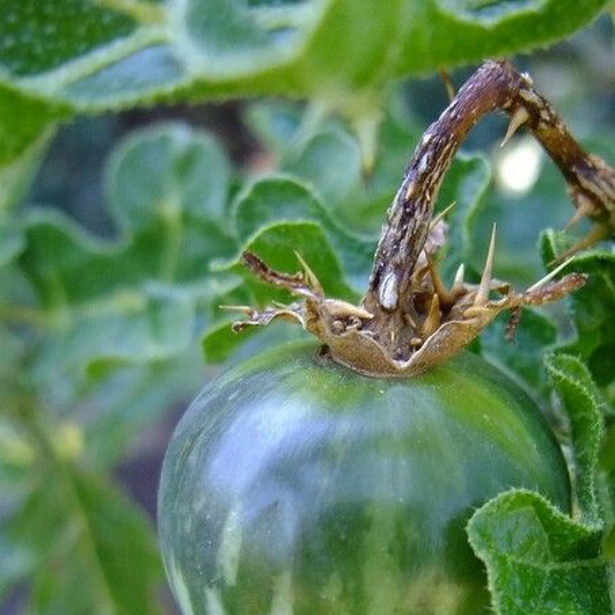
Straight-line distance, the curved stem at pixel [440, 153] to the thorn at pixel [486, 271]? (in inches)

0.4 inches.

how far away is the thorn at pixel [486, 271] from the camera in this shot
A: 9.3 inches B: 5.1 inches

B: 5.1 inches

